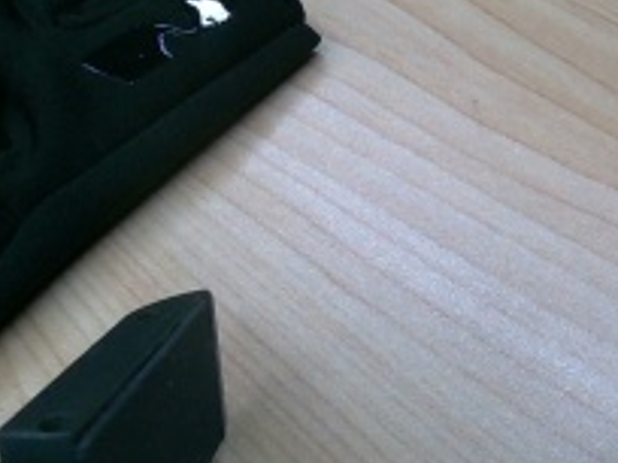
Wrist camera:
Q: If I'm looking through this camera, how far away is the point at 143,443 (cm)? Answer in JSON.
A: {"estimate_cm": 7}
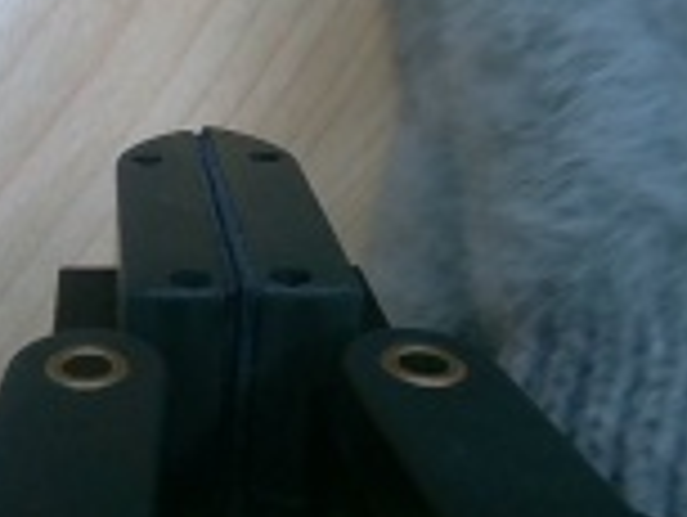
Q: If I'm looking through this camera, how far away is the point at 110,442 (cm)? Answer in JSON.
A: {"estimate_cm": 7}
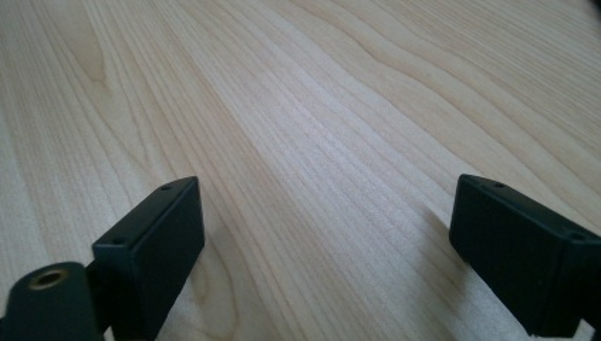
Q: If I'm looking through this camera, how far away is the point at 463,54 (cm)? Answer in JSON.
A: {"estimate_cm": 14}
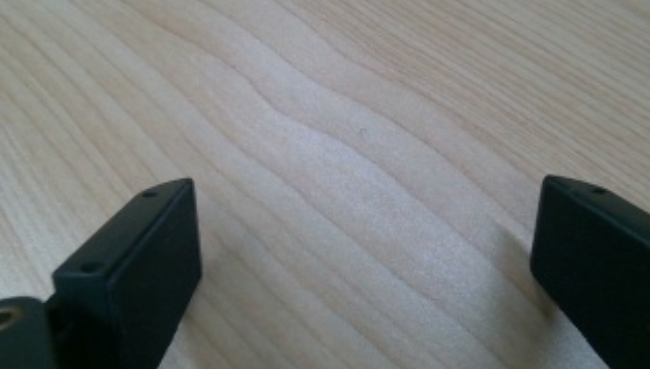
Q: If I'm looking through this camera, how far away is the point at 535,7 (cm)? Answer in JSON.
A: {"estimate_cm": 14}
